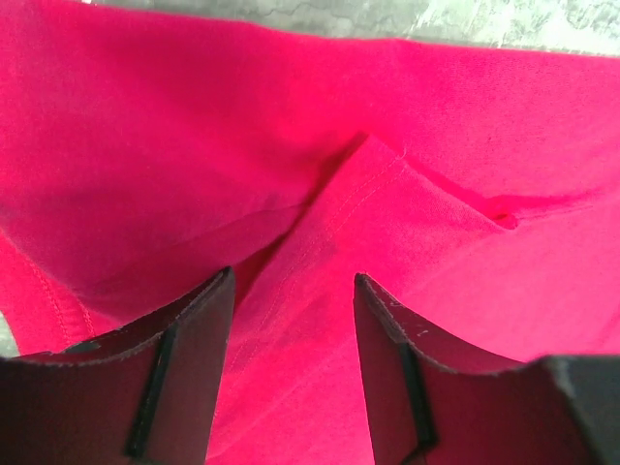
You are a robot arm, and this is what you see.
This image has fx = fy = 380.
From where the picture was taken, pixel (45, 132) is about 10.2 cm away.
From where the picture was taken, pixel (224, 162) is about 12.9 cm away.
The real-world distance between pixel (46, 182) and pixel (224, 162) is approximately 5.2 cm.
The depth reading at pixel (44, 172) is 10.6 cm.
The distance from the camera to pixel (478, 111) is 18.1 cm.
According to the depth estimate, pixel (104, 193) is 11.6 cm from the camera.
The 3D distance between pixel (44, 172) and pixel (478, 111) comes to 17.8 cm.
